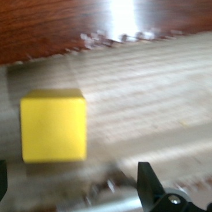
How far are the pincers' tips from the block at column 54, row 125, in centimetres? Return JSON.
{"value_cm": 3.4}
How far across, left or right, is the pale tray at column 162, row 90 from the jaws, in centimetres? Return JSON. Use signs: + is left.
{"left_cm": -8.6}
The pale tray at column 162, row 90 — how far ahead of the fingertips along the approach axis, in centimetres? Return JSON.
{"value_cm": 6.6}
